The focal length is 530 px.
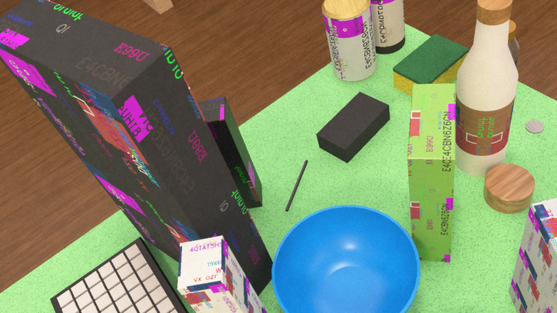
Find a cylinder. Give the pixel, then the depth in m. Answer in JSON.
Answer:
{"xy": [508, 188], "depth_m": 0.590}

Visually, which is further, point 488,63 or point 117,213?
point 117,213

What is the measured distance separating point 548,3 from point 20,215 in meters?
2.294

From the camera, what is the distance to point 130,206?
0.584m

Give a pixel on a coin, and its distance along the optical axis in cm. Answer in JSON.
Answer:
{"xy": [534, 127], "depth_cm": 66.6}

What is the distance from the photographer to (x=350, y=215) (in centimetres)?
59.1

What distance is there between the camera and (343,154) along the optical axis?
68.9 cm

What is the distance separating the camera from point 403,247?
561 millimetres

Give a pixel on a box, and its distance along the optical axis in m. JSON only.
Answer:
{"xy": [432, 169], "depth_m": 0.459}

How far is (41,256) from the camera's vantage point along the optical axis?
1923mm

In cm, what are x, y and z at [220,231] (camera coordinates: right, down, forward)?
(-5.4, 7.0, 49.8)

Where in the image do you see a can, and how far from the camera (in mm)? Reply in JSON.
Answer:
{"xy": [350, 38], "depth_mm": 726}

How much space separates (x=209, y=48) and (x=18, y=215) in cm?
109.6

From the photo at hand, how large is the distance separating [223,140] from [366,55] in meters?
0.283

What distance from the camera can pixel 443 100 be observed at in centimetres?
48.7

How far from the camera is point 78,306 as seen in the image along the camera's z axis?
63.4cm

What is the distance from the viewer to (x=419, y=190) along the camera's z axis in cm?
48.7

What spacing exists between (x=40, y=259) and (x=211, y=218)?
5.500ft

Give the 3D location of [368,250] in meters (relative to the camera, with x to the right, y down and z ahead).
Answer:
(0.101, 0.106, 0.597)

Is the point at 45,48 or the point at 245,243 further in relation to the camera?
the point at 245,243

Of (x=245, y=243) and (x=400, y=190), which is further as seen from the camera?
(x=400, y=190)
